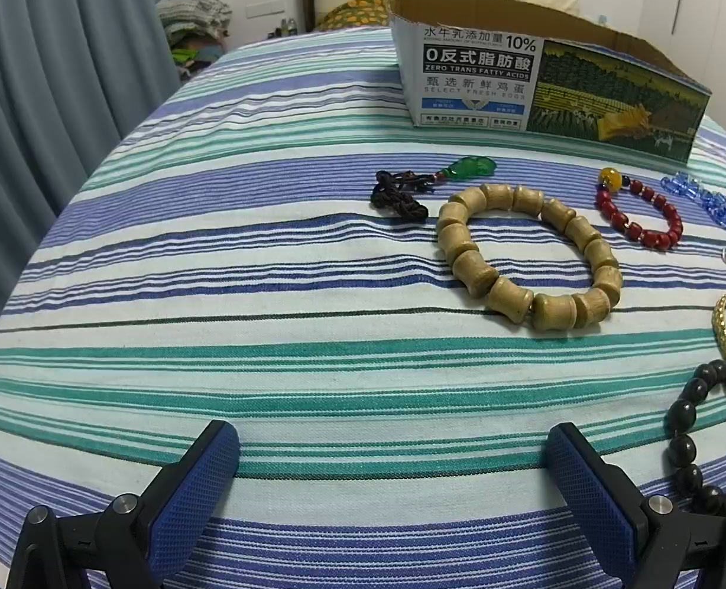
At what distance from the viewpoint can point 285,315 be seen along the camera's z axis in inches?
5.52

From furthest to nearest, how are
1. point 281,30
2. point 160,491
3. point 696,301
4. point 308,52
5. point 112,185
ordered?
point 281,30, point 308,52, point 112,185, point 696,301, point 160,491

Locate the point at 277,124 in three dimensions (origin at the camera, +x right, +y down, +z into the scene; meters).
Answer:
(-0.069, -0.134, 0.261)

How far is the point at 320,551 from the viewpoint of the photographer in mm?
85

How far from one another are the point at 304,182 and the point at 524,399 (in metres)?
0.160

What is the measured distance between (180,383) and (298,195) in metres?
0.116

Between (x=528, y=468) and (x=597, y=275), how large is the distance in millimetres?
91

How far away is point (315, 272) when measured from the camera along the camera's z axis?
15.4cm

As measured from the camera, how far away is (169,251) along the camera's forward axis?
0.173 metres

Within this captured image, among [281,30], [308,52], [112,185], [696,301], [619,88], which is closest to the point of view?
[696,301]

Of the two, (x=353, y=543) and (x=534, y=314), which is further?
(x=534, y=314)

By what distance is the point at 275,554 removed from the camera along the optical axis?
0.084 meters

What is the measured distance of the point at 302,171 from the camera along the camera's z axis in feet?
0.686

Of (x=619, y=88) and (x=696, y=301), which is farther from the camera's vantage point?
(x=619, y=88)

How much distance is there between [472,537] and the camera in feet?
0.276

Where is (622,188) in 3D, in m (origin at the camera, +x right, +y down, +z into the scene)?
(0.172, -0.076, 0.194)

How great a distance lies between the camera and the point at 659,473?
85 millimetres

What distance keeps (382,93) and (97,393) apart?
1.005 feet

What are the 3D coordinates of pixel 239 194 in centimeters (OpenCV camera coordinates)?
(-7.2, -5.9, 19.9)

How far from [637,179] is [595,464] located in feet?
0.700

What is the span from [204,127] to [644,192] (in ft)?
1.149

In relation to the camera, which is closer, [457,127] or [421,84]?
[421,84]

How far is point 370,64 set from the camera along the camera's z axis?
1.204ft
